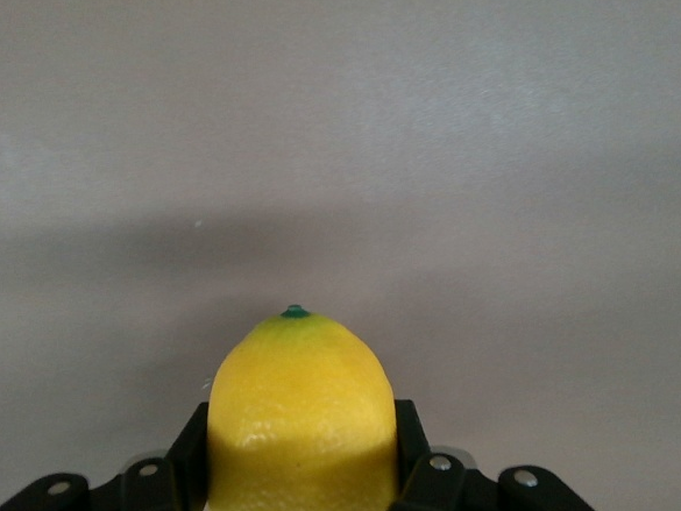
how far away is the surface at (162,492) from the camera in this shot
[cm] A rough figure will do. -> 10 cm.
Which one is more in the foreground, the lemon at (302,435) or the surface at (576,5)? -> The lemon at (302,435).
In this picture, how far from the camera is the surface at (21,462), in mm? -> 233 mm.
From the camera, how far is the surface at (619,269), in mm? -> 223 mm.
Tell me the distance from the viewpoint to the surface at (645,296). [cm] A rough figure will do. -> 23 cm.
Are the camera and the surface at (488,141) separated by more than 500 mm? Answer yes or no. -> No.
